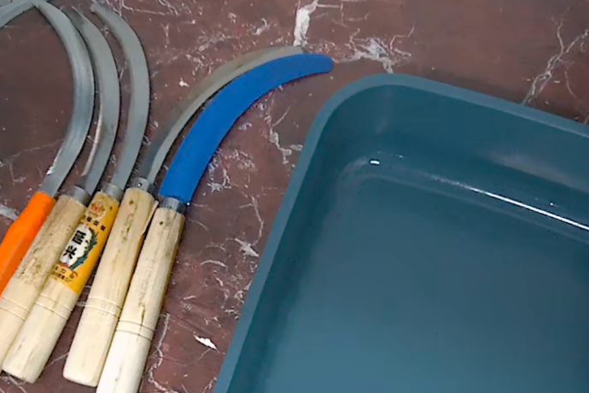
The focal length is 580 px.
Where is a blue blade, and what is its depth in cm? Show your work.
Position in the image: (231, 103)
Opposite edges: (160, 188), (304, 54)
Size in the image = √((304 - 160)² + (188 - 54)²) = 197 px
Actual size ≈ 14.8 cm
Depth = focal length × actual size / size in the image = 580 × 14.8 / 197 = 43.6 cm
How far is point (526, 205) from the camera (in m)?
0.395
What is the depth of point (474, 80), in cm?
43.3
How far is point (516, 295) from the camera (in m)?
0.382
